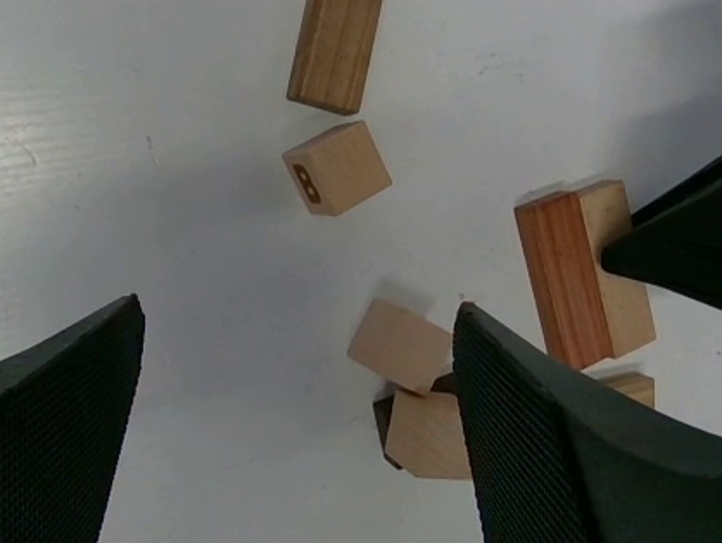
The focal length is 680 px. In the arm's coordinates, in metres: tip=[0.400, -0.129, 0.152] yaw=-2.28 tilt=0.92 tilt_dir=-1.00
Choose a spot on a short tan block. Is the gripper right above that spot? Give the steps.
Short tan block: pixel (335, 170)
Spot straight below the gripper: (189, 267)
Gap right in the image ≈ 0.053 m
Gap up in the image ≈ 0.041 m
Image right, in the arm's axes = (cos(yaw), sin(yaw)) = (cos(-2.28), sin(-2.28)) = (-0.651, -0.759)
Image up, in the arm's axes = (-sin(yaw), cos(yaw)) = (0.759, -0.651)
Move = gap right × image right + gap up × image up = 0.053 × (-0.651, -0.759) + 0.041 × (0.759, -0.651) = (-0.003, -0.067) m
New position = tip + move = (0.400, -0.129) + (-0.003, -0.067) = (0.397, -0.196) m
Distance to move = √((-0.003)² + (-0.067)²) = 0.067 m
Lined up (within 0.02 m)? 0.067 ≥ 0.02, so no
